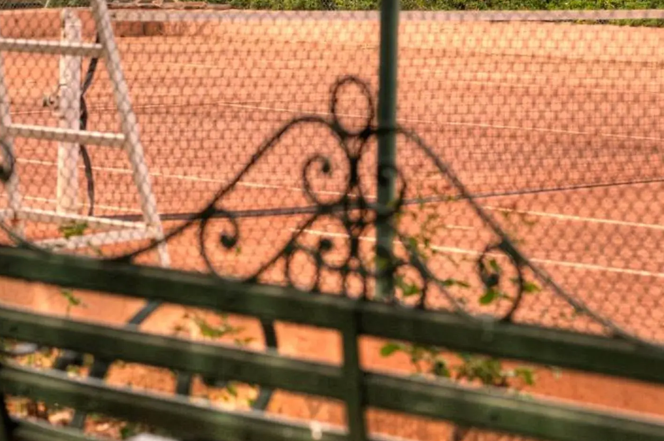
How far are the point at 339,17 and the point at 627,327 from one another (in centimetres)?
259

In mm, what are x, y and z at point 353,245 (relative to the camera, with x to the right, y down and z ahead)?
(39, 45, 3812)

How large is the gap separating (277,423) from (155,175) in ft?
25.2

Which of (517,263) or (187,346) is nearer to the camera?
(187,346)

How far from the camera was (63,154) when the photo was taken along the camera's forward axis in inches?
294

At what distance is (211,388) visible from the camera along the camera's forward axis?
4.96 meters

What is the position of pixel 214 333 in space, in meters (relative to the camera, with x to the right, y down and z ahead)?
(-0.25, 0.24, 4.50)

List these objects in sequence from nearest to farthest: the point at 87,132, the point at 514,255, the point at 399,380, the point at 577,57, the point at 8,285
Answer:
the point at 399,380
the point at 514,255
the point at 8,285
the point at 87,132
the point at 577,57

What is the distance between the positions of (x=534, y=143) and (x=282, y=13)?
4659mm

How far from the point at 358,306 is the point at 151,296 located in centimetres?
40

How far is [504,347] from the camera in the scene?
8.48 ft

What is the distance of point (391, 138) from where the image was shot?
4401mm

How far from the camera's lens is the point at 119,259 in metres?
3.18

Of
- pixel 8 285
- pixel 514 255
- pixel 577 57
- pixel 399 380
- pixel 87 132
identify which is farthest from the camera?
pixel 577 57

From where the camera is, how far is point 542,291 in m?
6.38

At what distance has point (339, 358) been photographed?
4.70m

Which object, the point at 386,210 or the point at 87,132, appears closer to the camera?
the point at 386,210

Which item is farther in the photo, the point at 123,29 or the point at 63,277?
the point at 123,29

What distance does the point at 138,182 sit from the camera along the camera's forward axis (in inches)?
261

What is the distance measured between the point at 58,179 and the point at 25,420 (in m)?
4.25

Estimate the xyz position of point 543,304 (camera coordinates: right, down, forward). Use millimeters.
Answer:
(676, 269, 6646)

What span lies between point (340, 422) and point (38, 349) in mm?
1424

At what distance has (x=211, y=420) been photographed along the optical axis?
9.68 feet
